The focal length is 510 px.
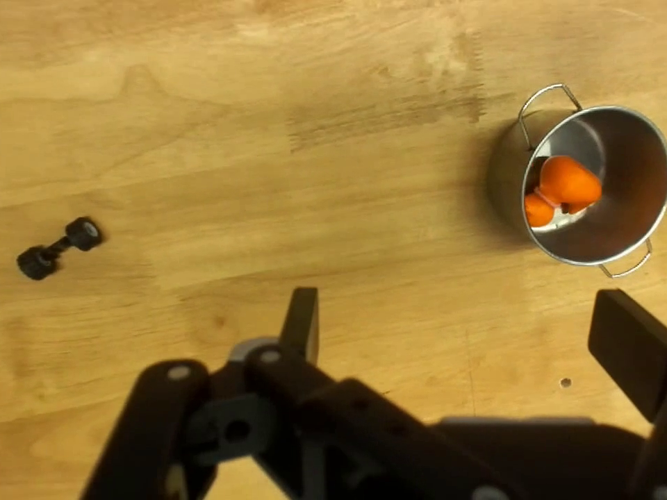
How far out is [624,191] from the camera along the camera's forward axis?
331 millimetres

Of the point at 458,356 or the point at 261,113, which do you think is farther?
the point at 458,356

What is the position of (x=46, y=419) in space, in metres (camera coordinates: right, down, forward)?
(-0.215, 0.128, 0.394)

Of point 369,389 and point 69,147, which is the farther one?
point 69,147

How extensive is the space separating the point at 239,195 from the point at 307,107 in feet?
0.247

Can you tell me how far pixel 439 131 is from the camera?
349mm

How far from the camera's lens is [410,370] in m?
0.398

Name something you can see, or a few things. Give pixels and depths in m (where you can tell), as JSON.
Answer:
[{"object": "wire handle", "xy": [541, 91]}, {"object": "pot", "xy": [635, 191], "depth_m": 0.320}]

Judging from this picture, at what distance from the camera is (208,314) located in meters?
0.377

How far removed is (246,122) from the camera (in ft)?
1.119

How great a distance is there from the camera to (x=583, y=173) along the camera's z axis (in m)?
0.329

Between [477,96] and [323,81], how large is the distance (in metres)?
0.105

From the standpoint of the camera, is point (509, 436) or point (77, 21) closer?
point (509, 436)

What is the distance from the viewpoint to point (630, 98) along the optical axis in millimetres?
350

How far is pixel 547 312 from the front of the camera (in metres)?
0.389

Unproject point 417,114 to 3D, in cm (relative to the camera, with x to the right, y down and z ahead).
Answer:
(5.8, -9.3, 34.5)

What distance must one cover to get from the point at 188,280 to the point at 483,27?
266 millimetres

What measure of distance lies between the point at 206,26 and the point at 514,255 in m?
0.263
